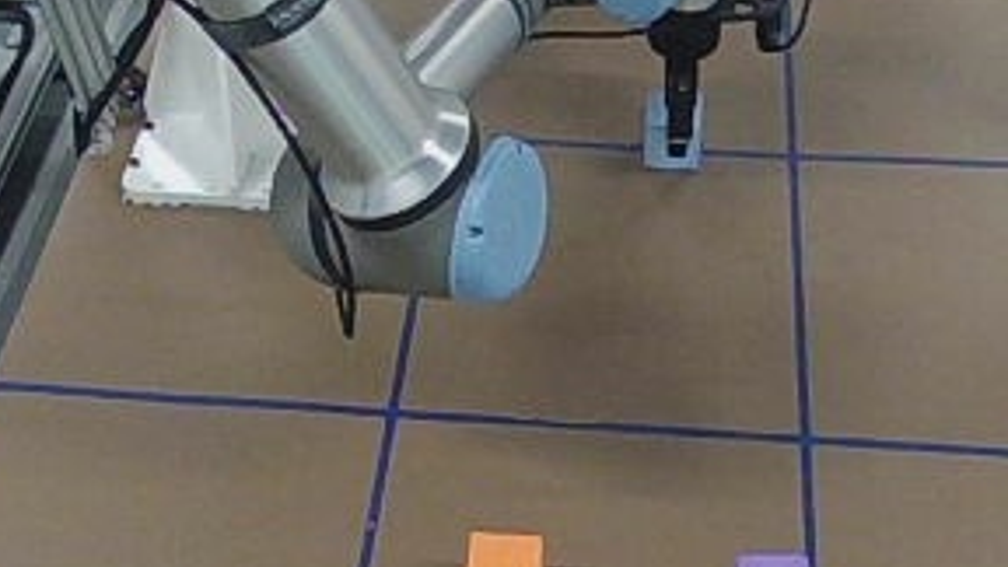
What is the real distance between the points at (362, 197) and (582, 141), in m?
0.65
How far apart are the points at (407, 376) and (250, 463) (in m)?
0.17
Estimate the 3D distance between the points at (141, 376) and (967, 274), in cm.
85.0
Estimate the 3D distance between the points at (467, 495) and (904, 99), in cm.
74.1
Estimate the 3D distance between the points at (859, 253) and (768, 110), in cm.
24.4
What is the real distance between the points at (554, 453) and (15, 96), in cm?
188.4
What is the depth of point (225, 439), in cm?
122.8
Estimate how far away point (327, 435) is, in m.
1.23
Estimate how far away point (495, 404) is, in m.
1.26
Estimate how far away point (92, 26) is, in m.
1.38
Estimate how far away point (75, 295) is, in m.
1.34
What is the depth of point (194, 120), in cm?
145.5
